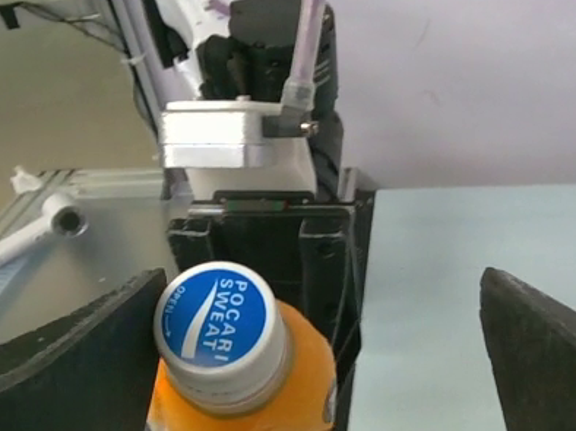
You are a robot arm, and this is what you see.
Relative to the photo, should the bottle be pushed down or up so it arrives at the dark blue label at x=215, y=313? -> up
Does the dark blue label have a width above 2 inches? Yes or no? -> No.
